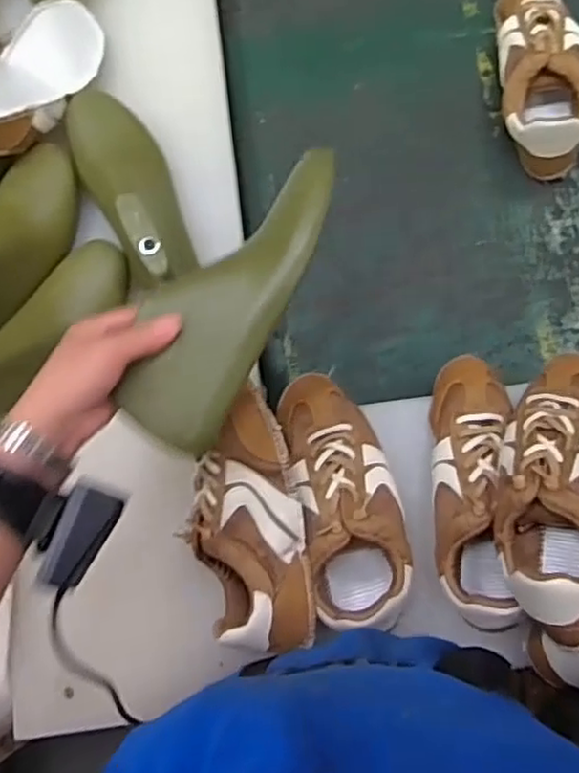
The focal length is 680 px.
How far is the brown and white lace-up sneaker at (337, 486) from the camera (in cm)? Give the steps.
Edge pixels: (322, 375), (372, 628)
True size parallel to the image plane: about 22.3 cm
Size in pixels = sqrt((372 - 322)^2 + (628 - 375)^2) = 258 px
Depth = focal length * true size / size in pixels = 680 * 22.3 / 258 = 58.8 cm
